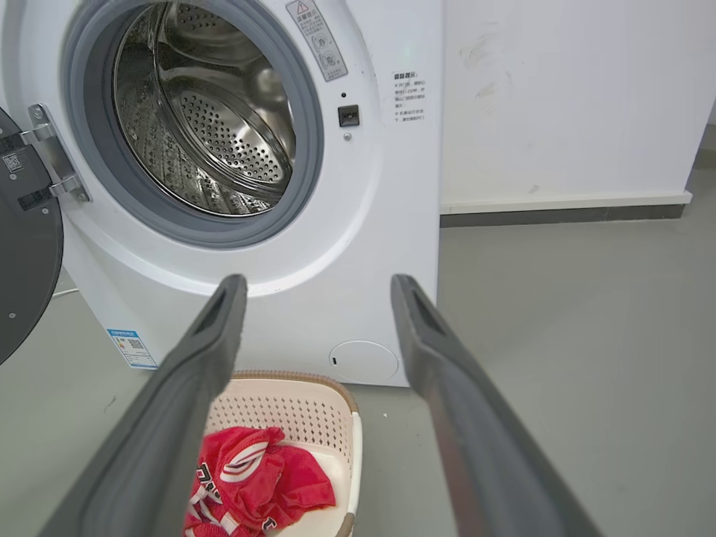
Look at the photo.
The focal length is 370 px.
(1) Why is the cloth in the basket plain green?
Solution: It isn't; it's red with white markings.
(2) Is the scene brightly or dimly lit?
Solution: Brightly lit
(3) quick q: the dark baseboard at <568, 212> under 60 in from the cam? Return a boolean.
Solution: True
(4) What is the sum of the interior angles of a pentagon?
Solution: The interior angles of a pentagon add up to 540 degrees.
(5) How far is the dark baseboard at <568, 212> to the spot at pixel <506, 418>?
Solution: 44.8 in.
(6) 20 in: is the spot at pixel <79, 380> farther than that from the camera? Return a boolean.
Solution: True
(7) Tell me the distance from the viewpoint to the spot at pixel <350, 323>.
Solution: 22.3 in.
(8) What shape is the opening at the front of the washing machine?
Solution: Round
